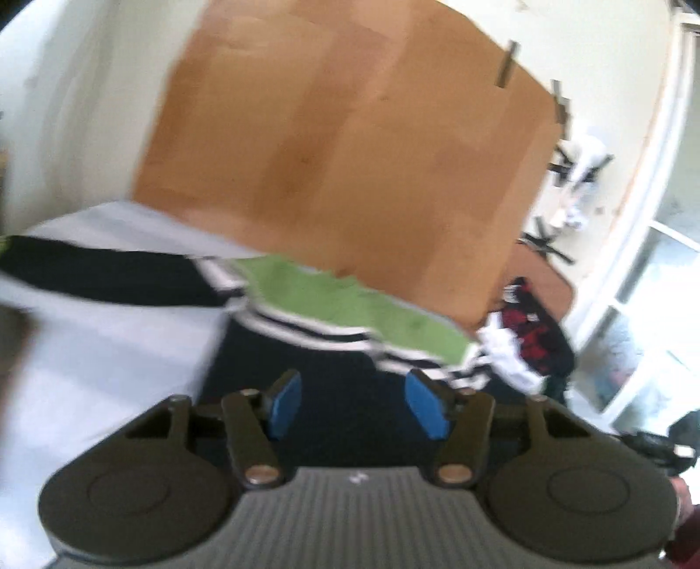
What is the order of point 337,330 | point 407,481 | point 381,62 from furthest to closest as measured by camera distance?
point 381,62 > point 337,330 > point 407,481

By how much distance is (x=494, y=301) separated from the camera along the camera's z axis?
798 millimetres

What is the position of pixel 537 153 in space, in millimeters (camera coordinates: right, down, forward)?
(424, -348, 647)

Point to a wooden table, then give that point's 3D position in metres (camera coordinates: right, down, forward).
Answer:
(333, 131), at (-0.050, -0.309, 0.549)

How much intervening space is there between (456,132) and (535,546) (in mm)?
695

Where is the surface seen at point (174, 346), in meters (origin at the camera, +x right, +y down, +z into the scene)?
(-0.163, 0.041, 0.252)

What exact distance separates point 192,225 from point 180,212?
3.6 cm

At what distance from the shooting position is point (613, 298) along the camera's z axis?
2.520 feet

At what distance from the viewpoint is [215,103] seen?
0.475m

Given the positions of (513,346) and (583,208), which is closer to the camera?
(513,346)

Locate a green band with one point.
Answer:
(350, 297)

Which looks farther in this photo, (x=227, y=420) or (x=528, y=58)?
(x=528, y=58)

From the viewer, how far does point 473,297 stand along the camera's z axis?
0.781m

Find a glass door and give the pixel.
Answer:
(656, 280)

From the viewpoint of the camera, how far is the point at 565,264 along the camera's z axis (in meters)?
0.820

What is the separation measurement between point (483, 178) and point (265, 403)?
696 mm

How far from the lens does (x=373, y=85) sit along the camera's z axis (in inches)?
20.41

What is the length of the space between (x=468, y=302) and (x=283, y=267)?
482mm

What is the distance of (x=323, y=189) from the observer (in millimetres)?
597

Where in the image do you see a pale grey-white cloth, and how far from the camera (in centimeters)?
(110, 333), 21.9 centimeters

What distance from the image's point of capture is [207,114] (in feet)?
1.576
